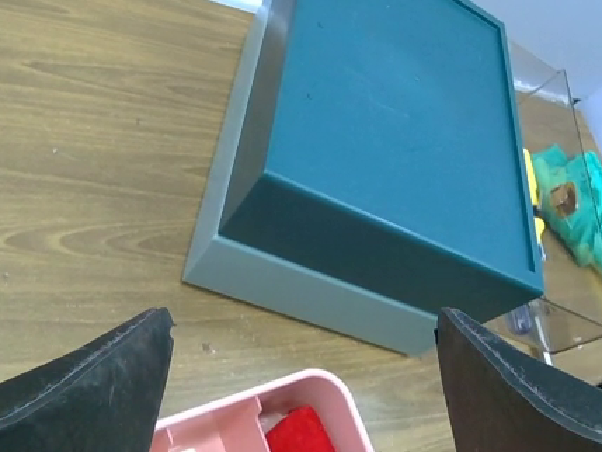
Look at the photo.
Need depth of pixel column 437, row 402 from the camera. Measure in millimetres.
It's about 507mm away.

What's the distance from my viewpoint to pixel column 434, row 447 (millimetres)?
481mm from the camera.

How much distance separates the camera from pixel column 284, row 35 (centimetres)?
It's about 42.0cm away.

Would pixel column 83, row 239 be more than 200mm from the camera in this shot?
yes

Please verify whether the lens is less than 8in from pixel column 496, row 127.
no

